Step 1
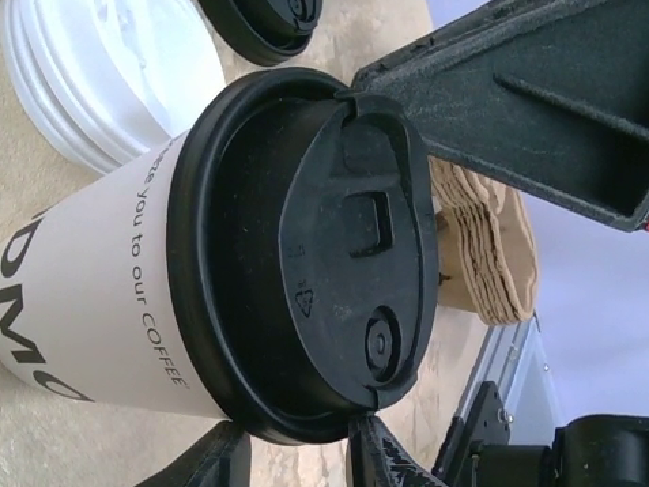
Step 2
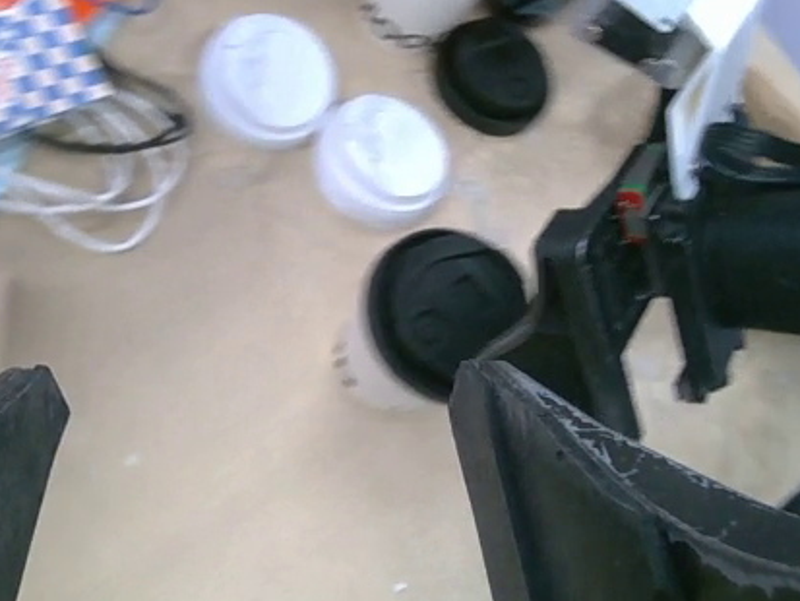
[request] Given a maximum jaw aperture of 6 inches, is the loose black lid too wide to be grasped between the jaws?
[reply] no
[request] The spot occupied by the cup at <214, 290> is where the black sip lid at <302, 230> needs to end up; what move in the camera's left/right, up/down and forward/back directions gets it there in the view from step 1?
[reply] left by 0.7 inches; down by 0.5 inches; back by 0.0 inches
